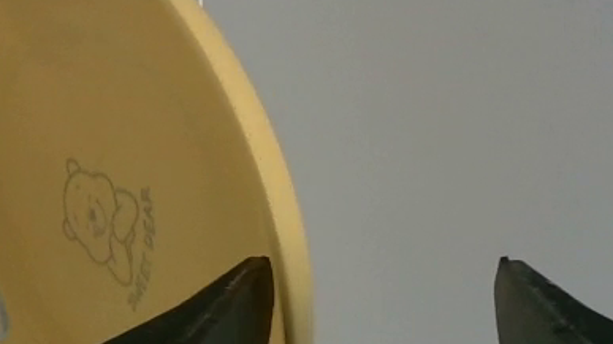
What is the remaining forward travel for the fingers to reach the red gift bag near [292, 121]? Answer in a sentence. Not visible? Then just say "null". null
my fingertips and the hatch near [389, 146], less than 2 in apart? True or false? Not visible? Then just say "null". null
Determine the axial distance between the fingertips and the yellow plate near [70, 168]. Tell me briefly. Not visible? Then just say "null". Around 1.6 in to go.
